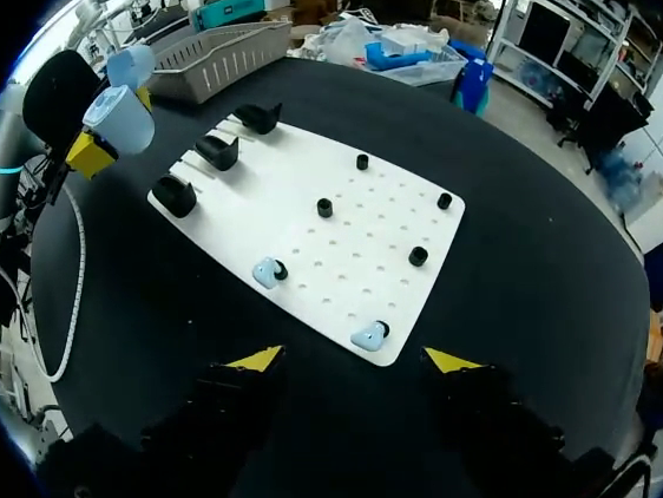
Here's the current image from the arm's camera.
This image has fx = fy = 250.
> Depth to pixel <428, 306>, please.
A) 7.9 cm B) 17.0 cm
B) 17.0 cm
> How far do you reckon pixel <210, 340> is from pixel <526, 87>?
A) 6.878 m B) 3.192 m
B) 3.192 m
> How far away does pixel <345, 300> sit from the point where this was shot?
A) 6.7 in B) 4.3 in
A) 6.7 in
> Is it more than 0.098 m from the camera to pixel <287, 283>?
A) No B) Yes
B) Yes
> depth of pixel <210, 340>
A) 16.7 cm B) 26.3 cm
A) 16.7 cm
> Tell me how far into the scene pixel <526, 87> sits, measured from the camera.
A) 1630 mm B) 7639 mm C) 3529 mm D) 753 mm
A) 1630 mm
